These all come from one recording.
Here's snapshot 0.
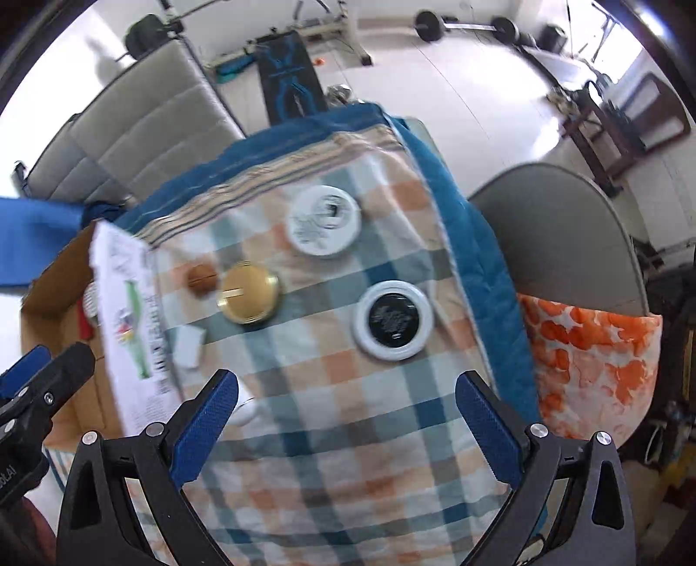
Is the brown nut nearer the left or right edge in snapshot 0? left
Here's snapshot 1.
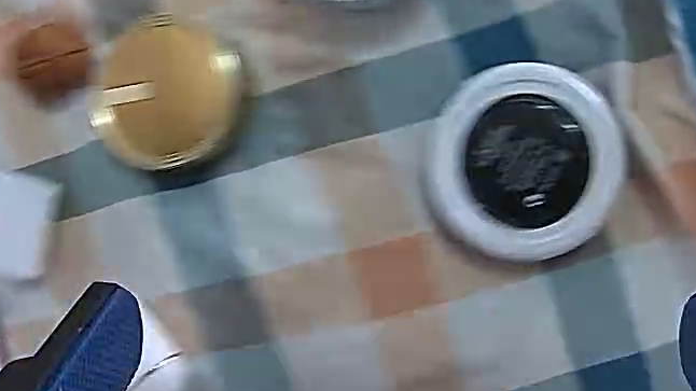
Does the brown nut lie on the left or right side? left
